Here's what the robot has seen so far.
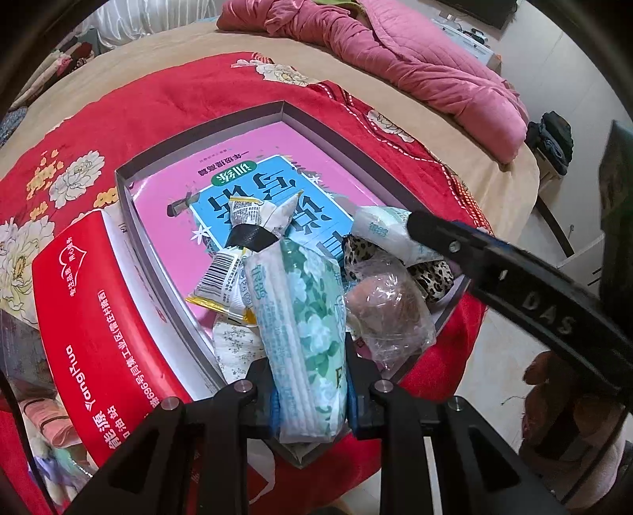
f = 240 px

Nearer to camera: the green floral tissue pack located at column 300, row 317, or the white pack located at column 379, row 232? The green floral tissue pack, it seems.
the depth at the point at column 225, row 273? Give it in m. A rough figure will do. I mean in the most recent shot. About 0.14 metres from the camera.
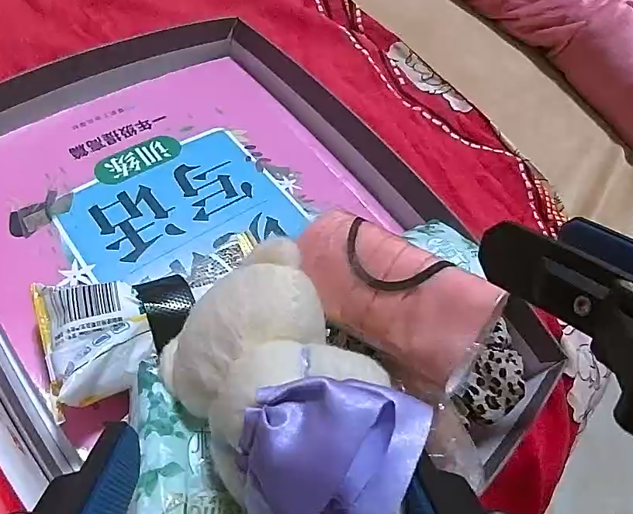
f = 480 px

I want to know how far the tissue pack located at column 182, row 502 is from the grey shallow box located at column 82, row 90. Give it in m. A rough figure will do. approx 0.23 metres
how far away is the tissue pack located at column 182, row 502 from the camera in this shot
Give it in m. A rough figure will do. The camera is 0.12 metres from the tissue pack located at column 182, row 502.
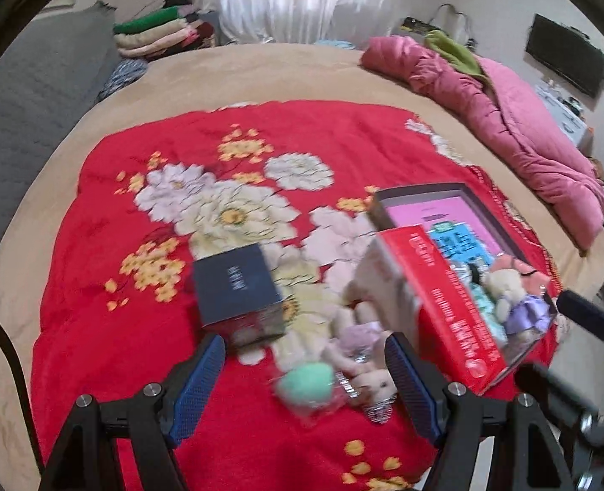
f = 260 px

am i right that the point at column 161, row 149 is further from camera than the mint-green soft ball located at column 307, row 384 yes
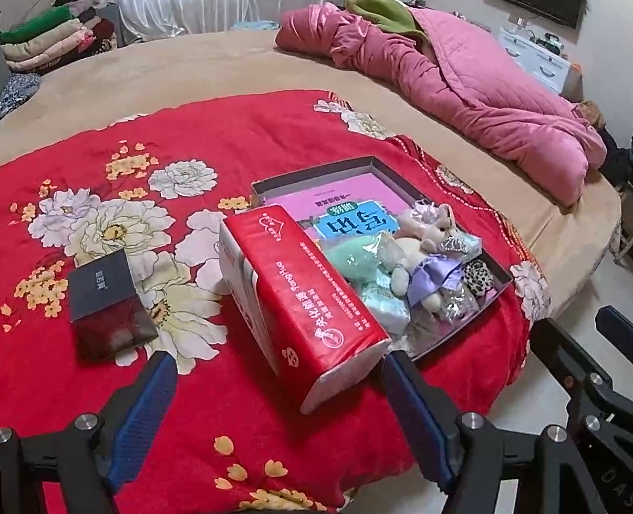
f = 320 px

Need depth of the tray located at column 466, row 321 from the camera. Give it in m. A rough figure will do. 0.31 metres, roughly.
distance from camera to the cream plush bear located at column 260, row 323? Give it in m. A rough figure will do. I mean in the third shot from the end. Approximately 0.13 metres.
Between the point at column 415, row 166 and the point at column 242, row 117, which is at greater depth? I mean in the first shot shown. The point at column 415, row 166 is more distant.
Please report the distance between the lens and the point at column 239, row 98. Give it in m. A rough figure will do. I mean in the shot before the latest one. Looks like 0.62 metres.
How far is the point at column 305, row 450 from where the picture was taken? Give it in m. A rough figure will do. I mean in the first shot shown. Depth: 0.12 metres.
